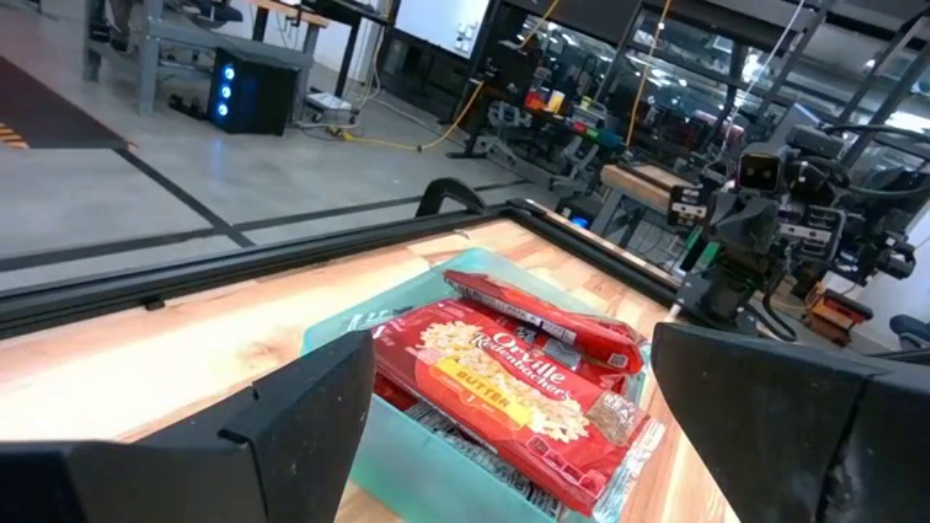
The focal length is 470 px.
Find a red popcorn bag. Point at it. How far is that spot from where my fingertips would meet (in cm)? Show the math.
Where the fingertips would meet: pixel (512, 348), depth ≈ 11.0 cm
Red popcorn bag: pixel (560, 427), depth ≈ 25.2 cm
Ahead = object depth - fingertip depth = 25.2 - 11.0 = 14.2 cm
Right of the fingertips ≈ 3.9 cm
Down from the fingertips ≈ 6.8 cm
Straight-line distance = √(ahead² + right² + down²) = √(14.2² + 3.9² + 6.8²) = 16.2 cm
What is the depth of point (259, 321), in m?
0.36
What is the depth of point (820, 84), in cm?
296.2
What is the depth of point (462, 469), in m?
0.22
